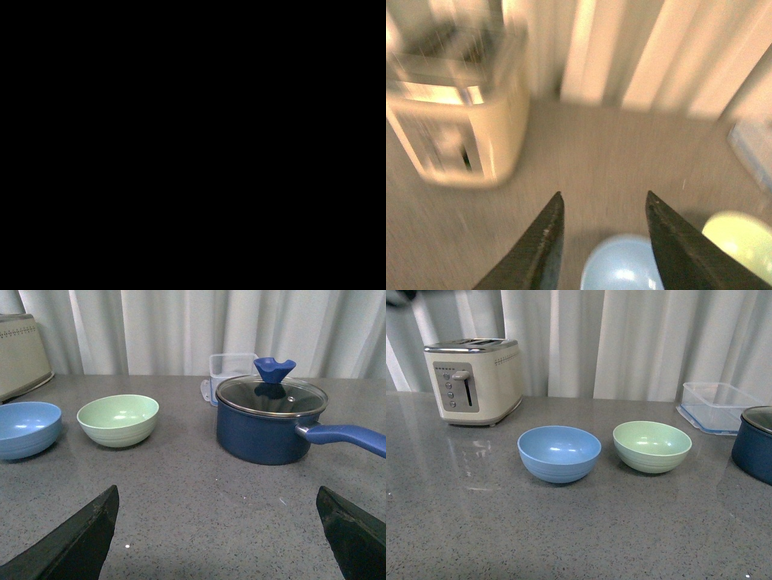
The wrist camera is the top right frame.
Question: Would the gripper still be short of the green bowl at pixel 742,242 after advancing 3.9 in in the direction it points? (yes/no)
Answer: Yes.

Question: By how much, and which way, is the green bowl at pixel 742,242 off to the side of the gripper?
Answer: Roughly 23.6 cm to the right for the green bowl at pixel 742,242.

